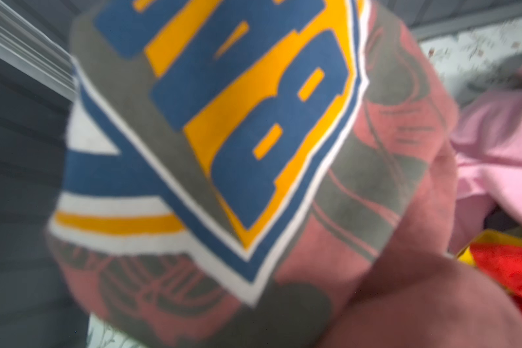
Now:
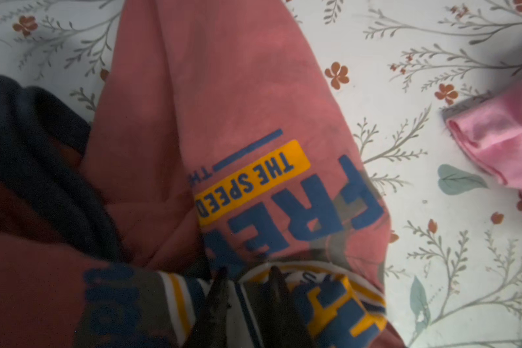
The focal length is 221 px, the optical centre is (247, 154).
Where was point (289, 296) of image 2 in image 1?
moved
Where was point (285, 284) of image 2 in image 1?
moved
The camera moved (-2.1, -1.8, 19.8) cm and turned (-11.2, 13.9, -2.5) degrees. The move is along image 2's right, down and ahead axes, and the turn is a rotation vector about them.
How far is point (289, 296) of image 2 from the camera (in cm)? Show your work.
In image 1: it moved, so can't triangulate
Depth ≈ 7.6 cm
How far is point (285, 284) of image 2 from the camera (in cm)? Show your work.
In image 1: it moved, so can't triangulate
Depth ≈ 8.1 cm
